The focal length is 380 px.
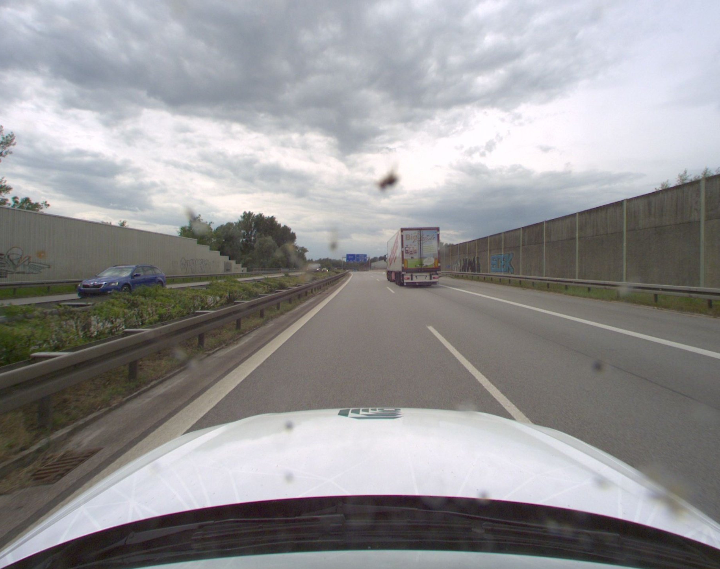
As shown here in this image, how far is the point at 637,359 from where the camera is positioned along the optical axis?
18.9 ft

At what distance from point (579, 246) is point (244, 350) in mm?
19510

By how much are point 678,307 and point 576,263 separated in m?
9.94

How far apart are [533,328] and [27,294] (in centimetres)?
2322

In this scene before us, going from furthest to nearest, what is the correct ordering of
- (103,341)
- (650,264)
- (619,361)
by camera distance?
1. (650,264)
2. (619,361)
3. (103,341)

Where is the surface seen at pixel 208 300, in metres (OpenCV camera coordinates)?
(-3.41, 0.34, 8.70)

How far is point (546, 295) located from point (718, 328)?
8784 millimetres

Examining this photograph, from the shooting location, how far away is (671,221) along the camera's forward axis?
13956mm

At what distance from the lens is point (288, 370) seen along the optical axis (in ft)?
19.2

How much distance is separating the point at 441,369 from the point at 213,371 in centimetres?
342

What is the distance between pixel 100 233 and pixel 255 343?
25.2m

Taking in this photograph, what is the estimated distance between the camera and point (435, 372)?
17.8 feet

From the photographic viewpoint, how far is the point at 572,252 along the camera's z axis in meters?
21.2

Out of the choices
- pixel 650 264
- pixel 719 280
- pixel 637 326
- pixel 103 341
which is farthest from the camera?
pixel 650 264

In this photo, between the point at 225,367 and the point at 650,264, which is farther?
the point at 650,264

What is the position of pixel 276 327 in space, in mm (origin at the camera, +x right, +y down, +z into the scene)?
(-2145, 1083, 9934)

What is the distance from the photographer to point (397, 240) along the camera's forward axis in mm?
28179

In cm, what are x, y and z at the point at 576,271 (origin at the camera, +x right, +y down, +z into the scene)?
(1192, -75, 2082)

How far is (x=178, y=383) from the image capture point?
5.31 meters

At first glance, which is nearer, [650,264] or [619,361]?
[619,361]

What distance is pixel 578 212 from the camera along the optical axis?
20.5m

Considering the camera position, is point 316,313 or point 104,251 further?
point 104,251

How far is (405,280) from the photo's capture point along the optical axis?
24.7 meters
